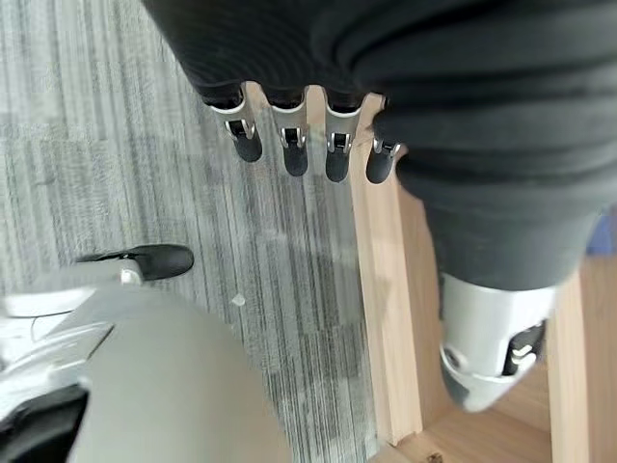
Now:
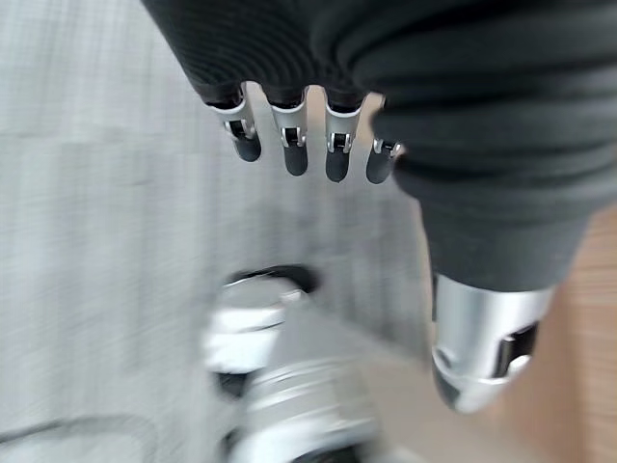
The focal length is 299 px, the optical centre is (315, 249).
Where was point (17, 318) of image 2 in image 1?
out of view
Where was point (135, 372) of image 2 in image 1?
hidden
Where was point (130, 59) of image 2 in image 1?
out of view
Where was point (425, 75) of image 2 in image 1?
on the gripper
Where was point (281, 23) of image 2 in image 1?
on the gripper
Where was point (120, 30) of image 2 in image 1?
out of view
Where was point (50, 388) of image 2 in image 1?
out of view
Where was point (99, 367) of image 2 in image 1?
hidden
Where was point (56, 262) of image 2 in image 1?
out of view
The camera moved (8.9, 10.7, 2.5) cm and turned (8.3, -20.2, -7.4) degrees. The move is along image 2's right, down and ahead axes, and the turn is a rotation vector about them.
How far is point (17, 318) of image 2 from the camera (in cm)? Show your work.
In image 1: out of view, so can't triangulate
Depth by eye ~ 52.1 cm
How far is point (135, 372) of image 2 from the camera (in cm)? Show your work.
In image 1: hidden, so can't triangulate
Depth by eye ~ 54.5 cm
